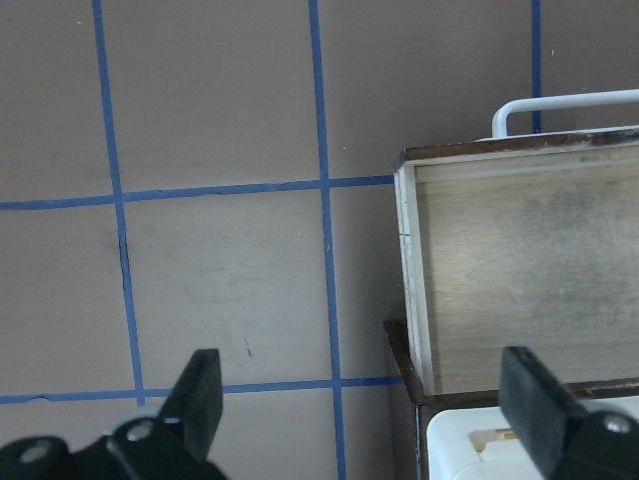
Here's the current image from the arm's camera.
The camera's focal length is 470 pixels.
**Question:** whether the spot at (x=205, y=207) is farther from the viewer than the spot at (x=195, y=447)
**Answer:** yes

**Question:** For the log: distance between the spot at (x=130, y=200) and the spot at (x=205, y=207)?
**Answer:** The Euclidean distance from the spot at (x=130, y=200) to the spot at (x=205, y=207) measures 8.7 cm.

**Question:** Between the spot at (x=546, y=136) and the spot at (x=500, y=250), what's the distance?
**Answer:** Measured in 3D, the distance from the spot at (x=546, y=136) to the spot at (x=500, y=250) is 11.0 cm.

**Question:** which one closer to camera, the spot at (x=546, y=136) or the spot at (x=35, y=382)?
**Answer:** Between the spot at (x=546, y=136) and the spot at (x=35, y=382), the one closer to the camera is the spot at (x=546, y=136).

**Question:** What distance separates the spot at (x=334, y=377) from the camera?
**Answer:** The depth at the spot at (x=334, y=377) is 55.6 cm.

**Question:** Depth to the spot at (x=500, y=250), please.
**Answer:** Measured from the camera, the spot at (x=500, y=250) is 41.6 cm away.

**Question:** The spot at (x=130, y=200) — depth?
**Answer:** The z-distance from the camera to the spot at (x=130, y=200) is 53.8 cm.

